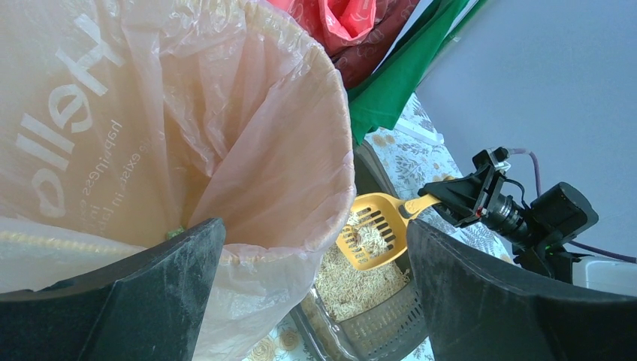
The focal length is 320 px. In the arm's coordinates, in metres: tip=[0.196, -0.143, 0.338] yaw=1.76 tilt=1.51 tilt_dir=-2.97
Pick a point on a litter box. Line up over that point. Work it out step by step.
Litter box: at (381, 334)
Going straight down, the gripper lands at: (290, 251)
Error right in the picture ≈ 0.218 m
Error up in the picture ≈ 0.020 m (as if seen from straight overhead; perspective puts the point's pixel below the landing spot)
Picture right, in the arm's axes = (cos(yaw), sin(yaw)) = (cos(1.76), sin(1.76)) = (-0.188, 0.982)
Picture up, in the arm's axes = (-sin(yaw), cos(yaw)) = (-0.982, -0.188)
Move = error right · picture right + error up · picture up = 0.218 · (-0.188, 0.982) + 0.020 · (-0.982, -0.188) = (-0.061, 0.210) m
Target = tip + move = (0.196, -0.143) + (-0.061, 0.210) = (0.135, 0.067) m
Length of the move = √((-0.061)² + 0.210²) = 0.219 m
Lined up already (within 0.02 m)? 0.219 ≥ 0.02, so no
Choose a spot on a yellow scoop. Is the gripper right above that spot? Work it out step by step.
Yellow scoop: at (383, 212)
Going straight down, the gripper lands at: (290, 251)
Error right in the picture ≈ 0.210 m
Error up in the picture ≈ 0.184 m
Picture right, in the arm's axes = (cos(yaw), sin(yaw)) = (cos(1.76), sin(1.76)) = (-0.188, 0.982)
Picture up, in the arm's axes = (-sin(yaw), cos(yaw)) = (-0.982, -0.188)
Move = error right · picture right + error up · picture up = 0.210 · (-0.188, 0.982) + 0.184 · (-0.982, -0.188) = (-0.220, 0.172) m
Target = tip + move = (0.196, -0.143) + (-0.220, 0.172) = (-0.024, 0.029) m
Length of the move = √((-0.220)² + 0.172²) = 0.279 m
Lined up (within 0.02 m)? 0.279 ≥ 0.02, so no
